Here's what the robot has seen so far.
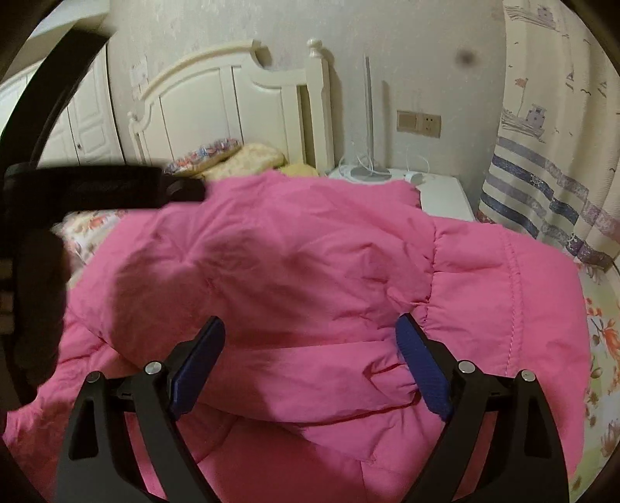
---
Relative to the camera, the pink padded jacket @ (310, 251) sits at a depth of 136 mm.
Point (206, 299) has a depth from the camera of 136 mm.
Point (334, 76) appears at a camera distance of 731 mm.
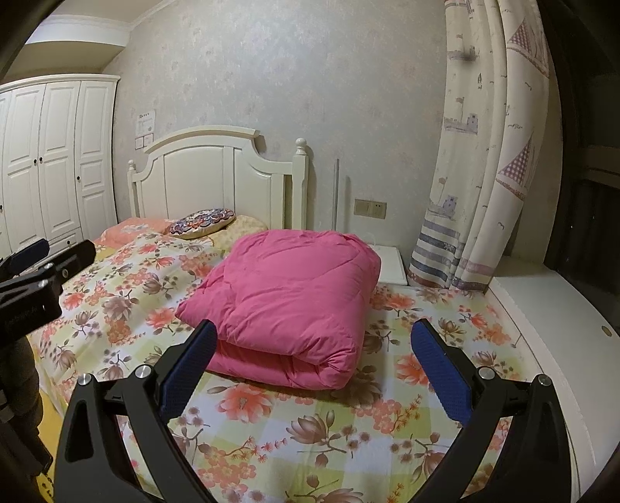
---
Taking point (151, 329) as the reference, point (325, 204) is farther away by 914 mm.
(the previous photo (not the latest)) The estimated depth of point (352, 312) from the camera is 117 mm.
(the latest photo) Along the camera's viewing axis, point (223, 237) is 1102 mm out.
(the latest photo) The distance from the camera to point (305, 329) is 299 mm.
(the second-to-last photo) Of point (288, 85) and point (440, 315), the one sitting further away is point (288, 85).
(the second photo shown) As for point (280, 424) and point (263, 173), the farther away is point (263, 173).
